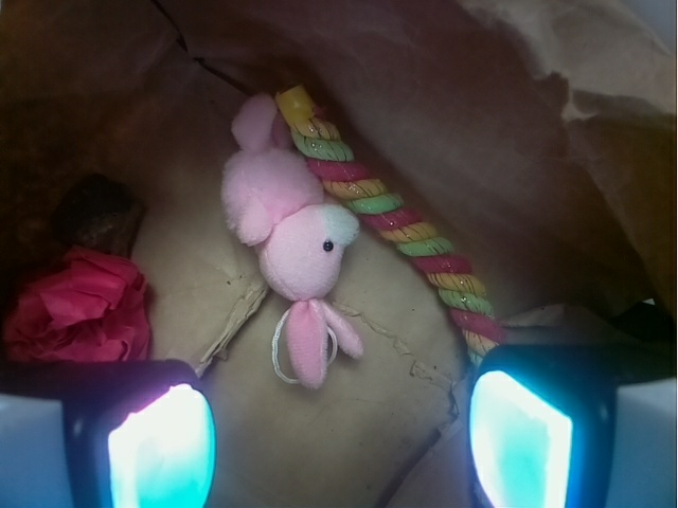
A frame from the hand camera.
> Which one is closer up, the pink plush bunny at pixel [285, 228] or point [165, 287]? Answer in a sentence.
The pink plush bunny at pixel [285, 228] is nearer the lens.
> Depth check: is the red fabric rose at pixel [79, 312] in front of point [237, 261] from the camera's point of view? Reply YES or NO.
YES
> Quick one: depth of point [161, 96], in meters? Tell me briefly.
Looks like 0.174 m.
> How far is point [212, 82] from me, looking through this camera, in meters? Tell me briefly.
Around 0.176 m.
